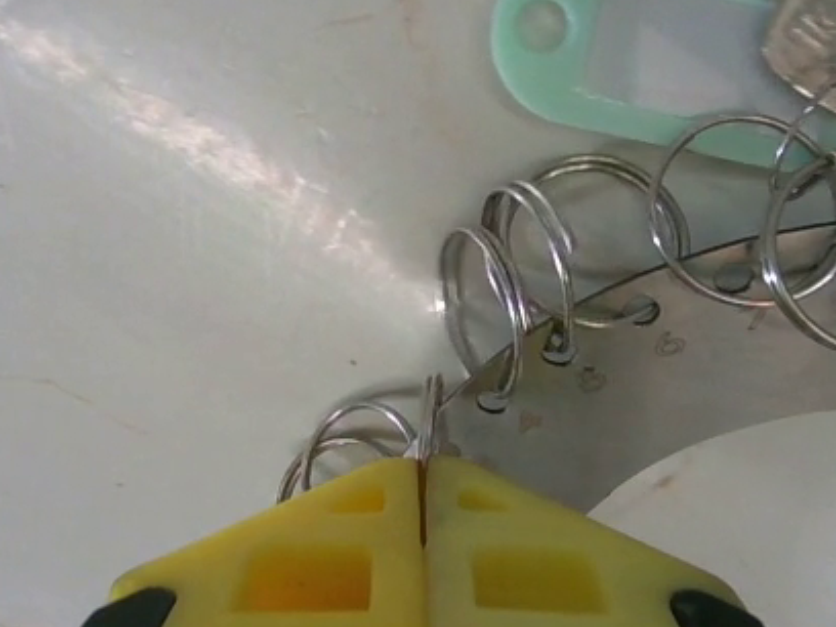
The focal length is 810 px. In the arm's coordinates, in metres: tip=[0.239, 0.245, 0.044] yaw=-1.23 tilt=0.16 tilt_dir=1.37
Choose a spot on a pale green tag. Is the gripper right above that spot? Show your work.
Pale green tag: at (642, 52)
Spot straight below the gripper: (449, 367)
Offset right in the image ≈ 0.023 m
Offset up in the image ≈ 0.048 m
Image right, in the arm's axes = (cos(yaw), sin(yaw)) = (cos(-1.23), sin(-1.23)) = (0.334, -0.942)
Image up, in the arm's axes = (-sin(yaw), cos(yaw)) = (0.942, 0.334)
Move = offset right * image right + offset up * image up = 0.023 * (0.334, -0.942) + 0.048 * (0.942, 0.334) = (0.053, -0.006) m
New position = tip + move = (0.239, 0.245) + (0.053, -0.006) = (0.292, 0.239) m
Distance to move = sqrt(0.053^2 + (-0.006)^2) = 0.053 m
Lined up (within 0.02 m)? 0.053 >= 0.02, so no
